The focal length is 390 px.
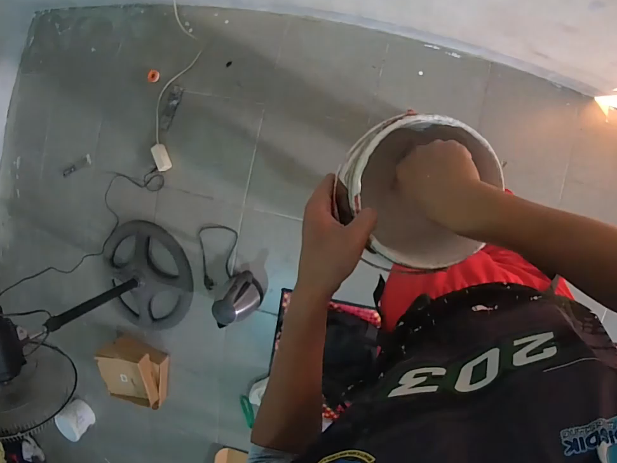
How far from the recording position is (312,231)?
415mm

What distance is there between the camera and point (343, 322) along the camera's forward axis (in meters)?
1.434

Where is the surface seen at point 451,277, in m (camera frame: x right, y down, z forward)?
(0.216, 0.071, 0.565)

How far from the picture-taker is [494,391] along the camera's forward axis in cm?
23.3

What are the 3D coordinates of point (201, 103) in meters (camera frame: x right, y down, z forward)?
(-0.428, -0.486, 1.426)

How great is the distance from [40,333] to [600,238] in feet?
4.259

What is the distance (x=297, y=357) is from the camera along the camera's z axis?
40.7 centimetres

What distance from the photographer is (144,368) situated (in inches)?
57.66

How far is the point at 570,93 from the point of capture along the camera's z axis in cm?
121.3

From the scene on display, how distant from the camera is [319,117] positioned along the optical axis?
53.93 inches

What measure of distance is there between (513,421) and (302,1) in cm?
134.8

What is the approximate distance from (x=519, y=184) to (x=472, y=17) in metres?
0.630

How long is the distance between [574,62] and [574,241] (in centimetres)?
109.1

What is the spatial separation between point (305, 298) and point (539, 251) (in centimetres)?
23.7

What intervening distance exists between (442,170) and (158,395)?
5.505 feet

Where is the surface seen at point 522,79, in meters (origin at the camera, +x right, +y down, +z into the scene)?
(0.783, -0.575, 1.223)

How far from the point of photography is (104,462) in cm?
182.6

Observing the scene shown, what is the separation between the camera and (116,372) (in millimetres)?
1479
